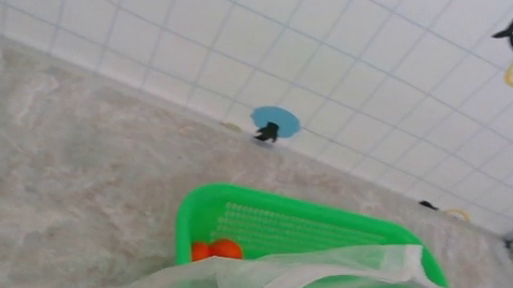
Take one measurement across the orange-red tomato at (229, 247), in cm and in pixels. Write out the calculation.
Actual size ≈ 3.8 cm
Edges: (210, 246), (241, 249)
Size in pixels = √((241 − 210)² + (249 − 246)²) = 31 px
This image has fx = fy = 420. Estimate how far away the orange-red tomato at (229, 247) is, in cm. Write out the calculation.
Distance = focal length × actual size / size in pixels = 420 × 3.8 / 31 = 51.5 cm
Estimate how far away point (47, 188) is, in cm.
49.6
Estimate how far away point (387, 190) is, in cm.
83.5
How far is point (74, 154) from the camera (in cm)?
54.4
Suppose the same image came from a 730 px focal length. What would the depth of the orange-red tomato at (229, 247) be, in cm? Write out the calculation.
Distance = focal length × actual size / size in pixels = 730 × 3.8 / 31 = 89.5 cm
